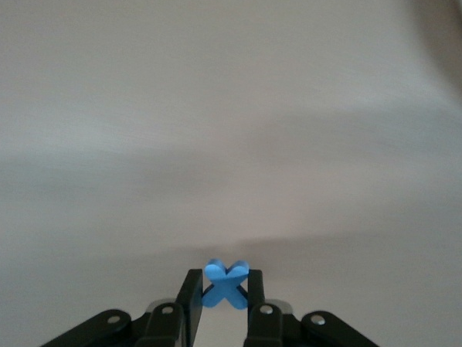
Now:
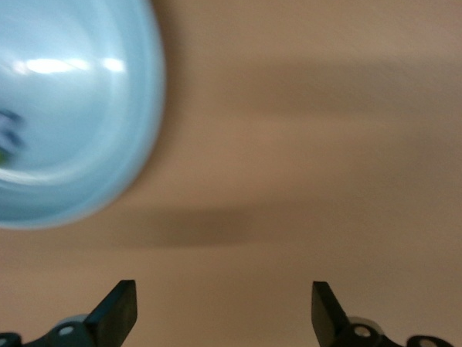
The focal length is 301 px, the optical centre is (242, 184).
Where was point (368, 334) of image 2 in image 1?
on the gripper
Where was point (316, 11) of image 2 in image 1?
[6, 110]
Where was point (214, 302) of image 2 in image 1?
out of view
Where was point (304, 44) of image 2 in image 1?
[3, 141]
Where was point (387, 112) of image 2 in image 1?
[106, 197]
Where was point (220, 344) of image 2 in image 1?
out of view
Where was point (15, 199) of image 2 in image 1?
out of view
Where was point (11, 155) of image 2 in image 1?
out of view
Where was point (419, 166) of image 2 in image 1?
[161, 250]
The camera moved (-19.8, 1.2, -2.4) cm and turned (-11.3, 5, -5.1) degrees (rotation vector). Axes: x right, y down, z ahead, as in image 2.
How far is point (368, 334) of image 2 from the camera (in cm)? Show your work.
Match in image 1: it moves with the camera, so can't triangulate
Depth ~ 10.2 cm
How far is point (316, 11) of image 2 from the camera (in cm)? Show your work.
Match in image 1: (6, 110)
Lens distortion: small
Without the rotation = (6, 110) rotated by (11.3, -5, 5.1) degrees = (-51, 7)
Disparity in x = -51 - 316 = -367 px
Pixels from centre = -51 - 242 = -293 px
Depth = (focal length * move right - pixels from centre * move ahead) / disparity = (301 * (-19.8) - (-293) * (-2.4)) / (-367) = (-5959.8 - 703.2) / (-367) = -6663 / (-367) = 18.2 cm
